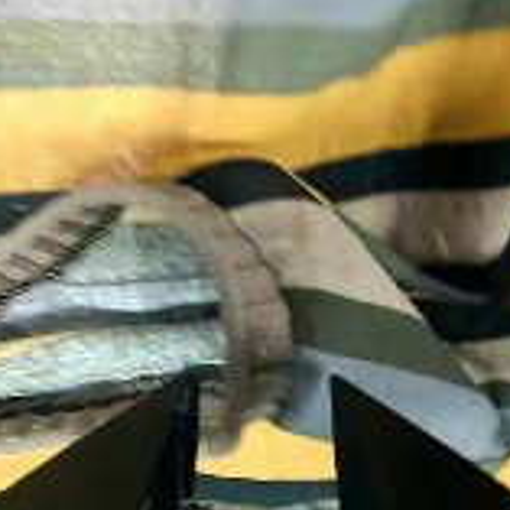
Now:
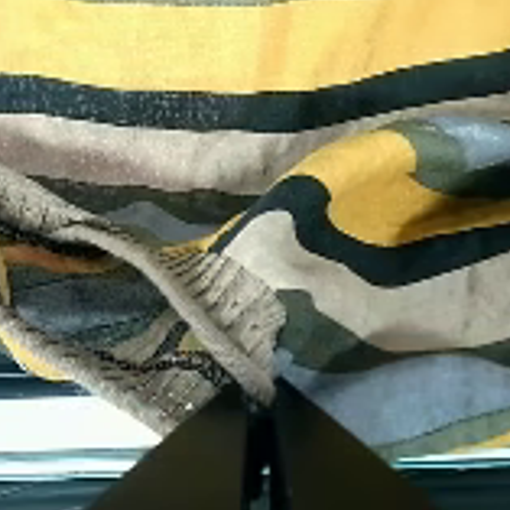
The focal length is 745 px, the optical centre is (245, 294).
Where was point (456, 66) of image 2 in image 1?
[395, 156]
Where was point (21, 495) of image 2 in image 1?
out of view
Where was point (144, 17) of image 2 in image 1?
out of view
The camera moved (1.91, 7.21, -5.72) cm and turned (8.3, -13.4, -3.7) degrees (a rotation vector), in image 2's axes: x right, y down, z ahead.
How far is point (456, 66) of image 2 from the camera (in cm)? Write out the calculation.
Same point in image 1: (395, 156)
Lens distortion: small
With the camera's turn undone = (395, 156) rotated by (-8.3, 13.4, 3.7) degrees = (591, 276)
Disparity in y = 276 - 66 = 210 px
Pixels from centre = 276 - 294 = -18 px
Depth = (focal length * move down - pixels from centre * move ahead) / disparity = (745 * 7.21 - (-18) * (-5.72)) / 210 = (5371.45 - 102.96) / 210 = 5268.49 / 210 = 25.1 cm
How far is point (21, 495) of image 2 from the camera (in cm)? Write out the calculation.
Same point in image 1: out of view, so can't triangulate
Estimated depth: about 35.1 cm
